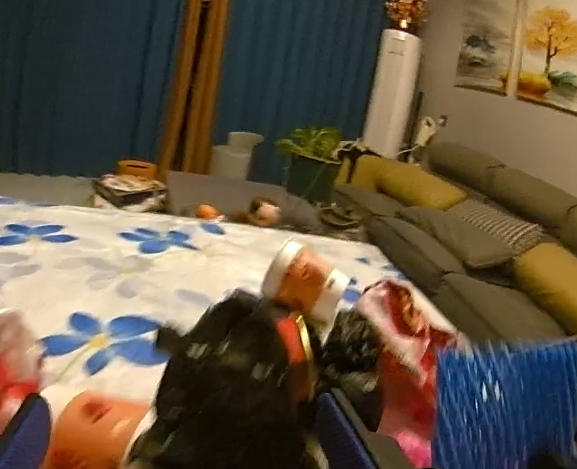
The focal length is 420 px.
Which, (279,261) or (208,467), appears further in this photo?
(279,261)

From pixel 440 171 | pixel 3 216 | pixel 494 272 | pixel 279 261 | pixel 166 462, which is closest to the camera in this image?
pixel 166 462

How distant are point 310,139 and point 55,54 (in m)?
2.301

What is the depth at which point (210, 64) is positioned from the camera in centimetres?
301.1

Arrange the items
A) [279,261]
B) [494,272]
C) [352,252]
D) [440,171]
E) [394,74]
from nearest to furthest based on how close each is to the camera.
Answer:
[279,261]
[352,252]
[494,272]
[440,171]
[394,74]

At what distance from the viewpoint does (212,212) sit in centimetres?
126.5

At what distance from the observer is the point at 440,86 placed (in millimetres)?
3193

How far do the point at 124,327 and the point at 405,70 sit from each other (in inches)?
133.57

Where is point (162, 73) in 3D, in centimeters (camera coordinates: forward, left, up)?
(290.7, 89.2, 126.3)

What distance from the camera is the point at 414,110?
11.468ft

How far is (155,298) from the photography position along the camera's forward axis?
0.398 m

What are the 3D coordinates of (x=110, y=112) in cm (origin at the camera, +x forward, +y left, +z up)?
(287.1, 130.4, 98.2)

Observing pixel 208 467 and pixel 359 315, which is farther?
pixel 359 315

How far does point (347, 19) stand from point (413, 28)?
0.583 meters

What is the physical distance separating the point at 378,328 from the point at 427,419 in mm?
81

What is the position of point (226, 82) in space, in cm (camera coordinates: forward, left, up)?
(311.8, 43.8, 121.3)

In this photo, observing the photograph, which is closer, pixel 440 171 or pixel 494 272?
pixel 494 272

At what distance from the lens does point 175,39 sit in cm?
285.1

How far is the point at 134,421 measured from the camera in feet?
0.549

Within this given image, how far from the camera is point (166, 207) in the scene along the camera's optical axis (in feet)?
5.473

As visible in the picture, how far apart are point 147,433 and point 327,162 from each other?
4.341 feet

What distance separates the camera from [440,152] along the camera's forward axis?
298.0 cm

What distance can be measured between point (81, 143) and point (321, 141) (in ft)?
7.215
